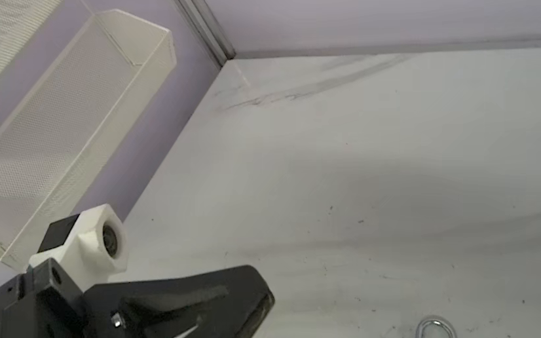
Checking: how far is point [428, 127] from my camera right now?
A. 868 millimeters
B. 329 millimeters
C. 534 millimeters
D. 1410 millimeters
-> C.
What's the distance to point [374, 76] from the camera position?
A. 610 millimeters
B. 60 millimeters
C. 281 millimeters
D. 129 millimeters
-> A.
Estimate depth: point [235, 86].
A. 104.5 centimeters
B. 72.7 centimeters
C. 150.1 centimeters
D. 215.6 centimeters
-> B.
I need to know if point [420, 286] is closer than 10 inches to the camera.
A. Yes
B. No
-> B.
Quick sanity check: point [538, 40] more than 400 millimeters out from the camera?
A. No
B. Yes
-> B.
